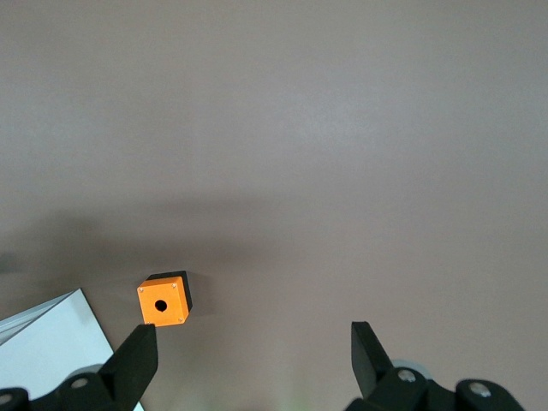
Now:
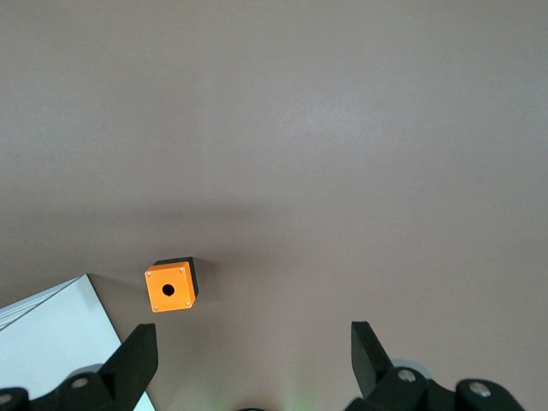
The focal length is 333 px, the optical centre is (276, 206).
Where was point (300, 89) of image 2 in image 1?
[292, 102]
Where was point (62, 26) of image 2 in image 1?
[50, 41]
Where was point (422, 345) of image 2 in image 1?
[417, 356]
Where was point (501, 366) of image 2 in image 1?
[497, 377]
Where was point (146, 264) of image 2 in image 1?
[139, 278]
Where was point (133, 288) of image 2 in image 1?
[127, 301]
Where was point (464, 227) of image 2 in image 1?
[459, 238]
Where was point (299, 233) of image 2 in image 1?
[292, 246]
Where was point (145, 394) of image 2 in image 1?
[140, 403]
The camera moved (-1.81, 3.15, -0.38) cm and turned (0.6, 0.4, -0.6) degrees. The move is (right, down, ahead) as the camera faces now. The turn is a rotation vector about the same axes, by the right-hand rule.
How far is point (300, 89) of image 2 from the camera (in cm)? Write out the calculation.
In image 1: (292, 102)
Lens distortion: small
With the camera's turn undone = (292, 102) rotated by (-0.6, -0.4, 0.6) degrees = (291, 106)
Parallax in y = 106 - 89 = 17 px
Pixels from centre = 106 - 206 = -100 px
Depth = (focal length · move down - pixels from centre · move ahead) / parallax = (333 · 3.15 - (-100) · (-0.38)) / 17 = (1048.95 - 38) / 17 = 1010.95 / 17 = 59.5 cm
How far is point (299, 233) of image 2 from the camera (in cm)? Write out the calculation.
In image 1: (292, 246)
Lens distortion: small
With the camera's turn undone = (292, 246) rotated by (-0.6, -0.4, 0.6) degrees = (289, 250)
Parallax in y = 250 - 233 = 17 px
Pixels from centre = 250 - 206 = 44 px
Depth = (focal length · move down - pixels from centre · move ahead) / parallax = (333 · 3.15 - 44 · (-0.38)) / 17 = (1048.95 - (-16.72)) / 17 = 1065.67 / 17 = 62.7 cm
